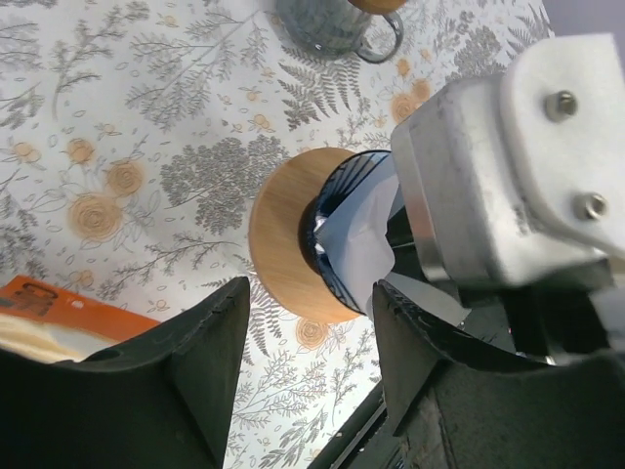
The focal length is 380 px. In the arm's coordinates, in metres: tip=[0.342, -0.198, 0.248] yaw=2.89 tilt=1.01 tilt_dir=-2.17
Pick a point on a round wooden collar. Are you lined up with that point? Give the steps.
Round wooden collar: pixel (296, 183)
Where the gripper would land if lowered vertically: (309, 287)
Gap right in the picture: about 0.035 m, after correcting for the viewing angle (in raw pixels, the point is left of the landing spot)
Gap up in the picture: about 0.060 m
Picture right, in the arm's axes = (cos(yaw), sin(yaw)) = (cos(2.89), sin(2.89)) = (-0.969, 0.249)
Picture up, in the arm's axes = (-sin(yaw), cos(yaw)) = (-0.249, -0.969)
Move = gap right * picture right + gap up * picture up = 0.035 * (-0.969, 0.249) + 0.060 * (-0.249, -0.969) = (-0.049, -0.049) m
Goal = tip + move = (0.342, -0.198) + (-0.049, -0.049) = (0.293, -0.247) m
Distance to move = sqrt((-0.049)^2 + (-0.049)^2) = 0.069 m
Lined up (within 0.02 m)? 0.069 >= 0.02, so no
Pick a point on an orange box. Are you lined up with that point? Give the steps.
Orange box: pixel (57, 303)
Where the gripper would land if lowered vertically: (309, 287)
Gap right in the picture: about -0.104 m
Gap up in the picture: about -0.024 m
Picture right, in the arm's axes = (cos(yaw), sin(yaw)) = (cos(2.89), sin(2.89)) = (-0.969, 0.249)
Picture up, in the arm's axes = (-sin(yaw), cos(yaw)) = (-0.249, -0.969)
Move = gap right * picture right + gap up * picture up = -0.104 * (-0.969, 0.249) + (-0.024) * (-0.249, -0.969) = (0.107, -0.003) m
Goal = tip + move = (0.342, -0.198) + (0.107, -0.003) = (0.449, -0.201) m
Distance to move = sqrt(0.107^2 + (-0.003)^2) = 0.107 m
Lined up (within 0.02 m)? 0.107 >= 0.02, so no
